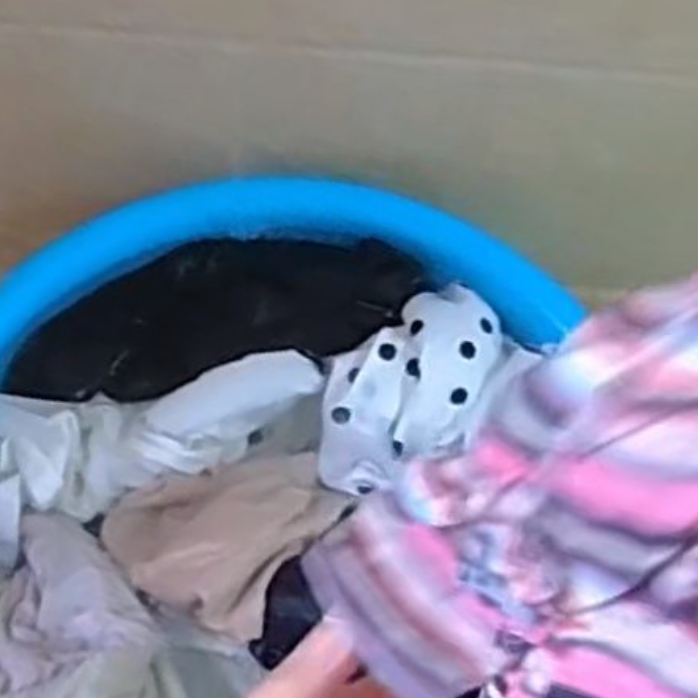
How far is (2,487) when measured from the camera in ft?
2.115

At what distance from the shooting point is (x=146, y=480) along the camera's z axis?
0.661 m

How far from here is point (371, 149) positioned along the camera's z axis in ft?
2.208

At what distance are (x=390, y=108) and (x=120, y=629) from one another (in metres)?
0.348

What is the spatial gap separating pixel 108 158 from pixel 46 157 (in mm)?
52

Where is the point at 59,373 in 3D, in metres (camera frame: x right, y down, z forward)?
(-0.191, 0.016, 0.675)

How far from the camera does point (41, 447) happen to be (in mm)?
650

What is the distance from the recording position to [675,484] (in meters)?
0.223

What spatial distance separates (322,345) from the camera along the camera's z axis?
0.683 meters

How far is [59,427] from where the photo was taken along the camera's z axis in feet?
2.153

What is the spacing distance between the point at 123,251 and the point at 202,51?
0.501 feet

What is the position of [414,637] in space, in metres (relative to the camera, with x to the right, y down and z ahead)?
(0.018, 0.083, 0.320)

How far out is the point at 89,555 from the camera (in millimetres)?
633

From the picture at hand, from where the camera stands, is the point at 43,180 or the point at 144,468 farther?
the point at 43,180

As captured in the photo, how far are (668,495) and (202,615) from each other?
1.383ft

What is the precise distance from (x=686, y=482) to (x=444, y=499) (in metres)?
0.077

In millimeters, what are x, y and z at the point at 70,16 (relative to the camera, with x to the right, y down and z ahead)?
(-171, -204, 612)

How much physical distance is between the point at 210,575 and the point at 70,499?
0.387 ft

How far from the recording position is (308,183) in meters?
0.696
